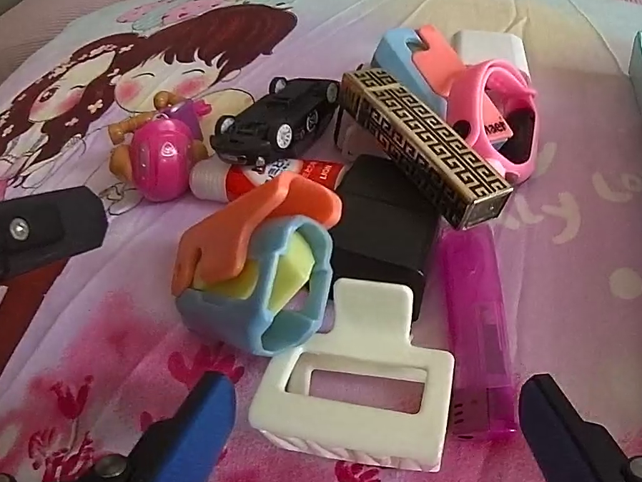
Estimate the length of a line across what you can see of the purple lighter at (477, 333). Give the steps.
Real span ~ 2.0 cm
Edges: (448, 335), (508, 331)
Apparent span = sqrt((508 - 448)**2 + (335 - 331)**2) = 60 px
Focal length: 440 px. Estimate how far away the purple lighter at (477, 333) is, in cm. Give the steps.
Depth = focal length * real span / apparent span = 440 * 2.0 / 60 = 14.7 cm
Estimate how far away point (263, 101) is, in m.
0.198
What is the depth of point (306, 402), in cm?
10.9
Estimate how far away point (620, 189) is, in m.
0.174
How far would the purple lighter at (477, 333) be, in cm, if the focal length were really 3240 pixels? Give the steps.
Depth = focal length * real span / apparent span = 3240 * 2.0 / 60 = 108.0 cm
